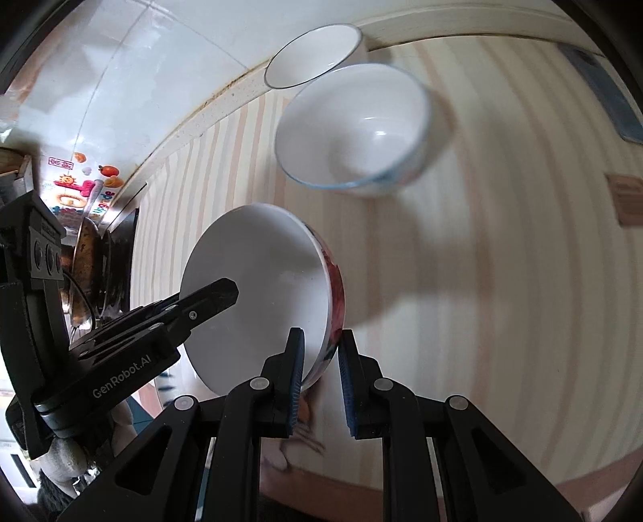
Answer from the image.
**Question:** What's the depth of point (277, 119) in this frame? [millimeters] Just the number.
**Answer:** 258

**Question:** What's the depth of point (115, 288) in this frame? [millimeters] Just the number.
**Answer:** 459

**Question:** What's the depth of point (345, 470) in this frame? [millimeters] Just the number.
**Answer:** 174

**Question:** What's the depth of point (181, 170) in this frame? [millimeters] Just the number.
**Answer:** 367

